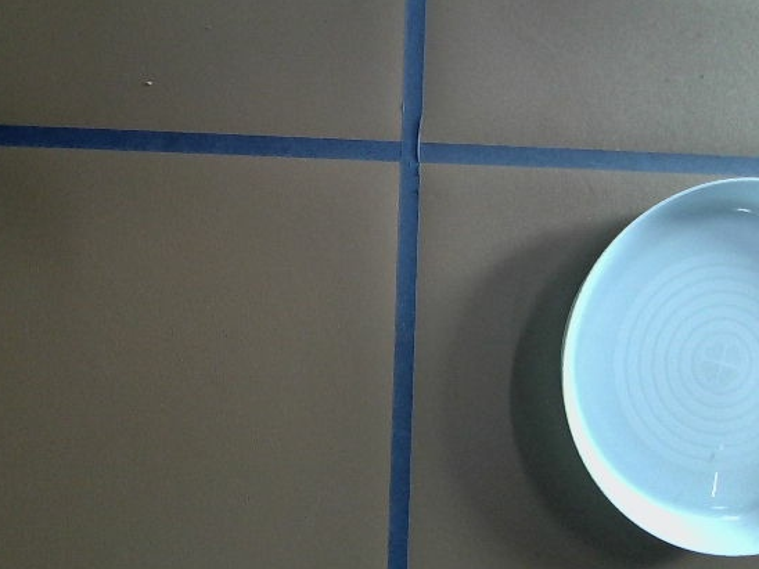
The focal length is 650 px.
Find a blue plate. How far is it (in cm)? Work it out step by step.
Position in the image: (662, 335)
Endpoints: (660, 204), (660, 537)
Span in the image = 537 - 204 = 333 px
Actual span ≈ 16.2 cm
Depth = focal length × actual span / span in the image = 650 × 16.2 / 333 = 31.6 cm
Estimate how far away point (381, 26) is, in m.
0.322
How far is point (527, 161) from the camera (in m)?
0.329
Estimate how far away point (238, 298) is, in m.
0.321
